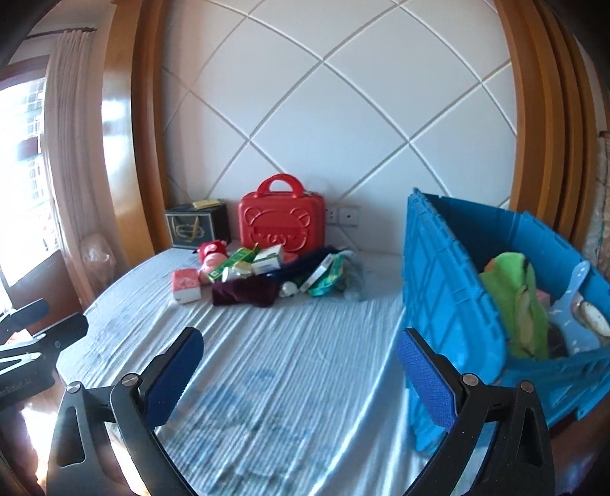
The spot at (182, 311) or the spot at (187, 218), which one's closer? the spot at (182, 311)
Depth of the spot at (257, 62) from the viewer? 65.5cm
checking depth order, the spot at (355, 256) or the spot at (373, 406) nearer the camera? the spot at (373, 406)
how far apart the spot at (278, 217) and the spot at (187, 218) 42.1cm
The spot at (138, 237) nearer to the lens than the spot at (278, 217)? no
Find the distance between the spot at (138, 237) and the spot at (373, 406). 126.2cm
How far apart are the spot at (257, 62) and the spot at (355, 256) in real space, point to point? 82.6cm
